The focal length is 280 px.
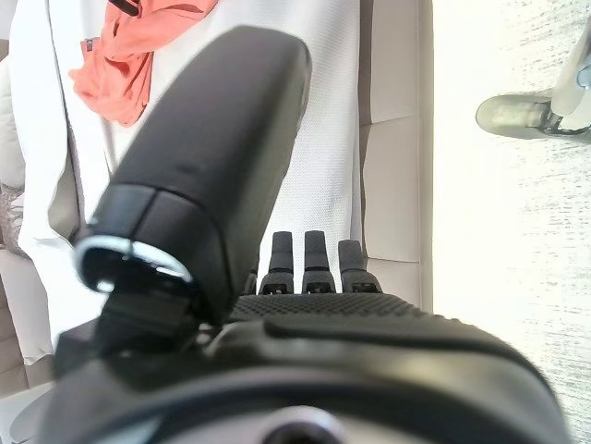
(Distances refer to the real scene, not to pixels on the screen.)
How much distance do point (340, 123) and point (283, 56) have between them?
0.395 meters

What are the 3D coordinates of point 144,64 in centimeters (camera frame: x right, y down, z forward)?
(-22.7, -27.2, 49.7)

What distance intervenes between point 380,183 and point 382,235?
3.71 inches

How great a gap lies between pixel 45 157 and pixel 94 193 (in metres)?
0.268

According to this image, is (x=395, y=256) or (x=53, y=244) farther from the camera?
(x=53, y=244)

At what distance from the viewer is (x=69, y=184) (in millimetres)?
915

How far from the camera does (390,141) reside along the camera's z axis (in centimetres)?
48.3

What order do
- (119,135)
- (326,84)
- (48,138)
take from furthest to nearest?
(48,138) → (119,135) → (326,84)

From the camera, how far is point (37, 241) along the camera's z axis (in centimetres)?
84.9

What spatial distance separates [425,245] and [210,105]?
0.518 meters

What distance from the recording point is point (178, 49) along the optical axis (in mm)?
460

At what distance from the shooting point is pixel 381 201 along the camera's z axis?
502mm

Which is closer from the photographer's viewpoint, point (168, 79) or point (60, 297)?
point (168, 79)

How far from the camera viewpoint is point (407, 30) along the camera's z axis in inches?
17.67

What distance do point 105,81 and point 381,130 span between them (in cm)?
53.8

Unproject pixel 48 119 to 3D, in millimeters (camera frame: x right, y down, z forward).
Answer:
(-701, -309, 875)

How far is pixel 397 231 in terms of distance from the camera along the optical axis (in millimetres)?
502

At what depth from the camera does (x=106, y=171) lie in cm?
69.0

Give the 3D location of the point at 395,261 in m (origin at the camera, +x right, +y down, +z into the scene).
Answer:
(0.223, 0.077, 0.513)

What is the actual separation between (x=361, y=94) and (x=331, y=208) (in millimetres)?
196

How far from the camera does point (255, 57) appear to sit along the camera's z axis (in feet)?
0.243

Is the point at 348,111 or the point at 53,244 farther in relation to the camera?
the point at 53,244

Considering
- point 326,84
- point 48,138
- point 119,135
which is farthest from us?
point 48,138
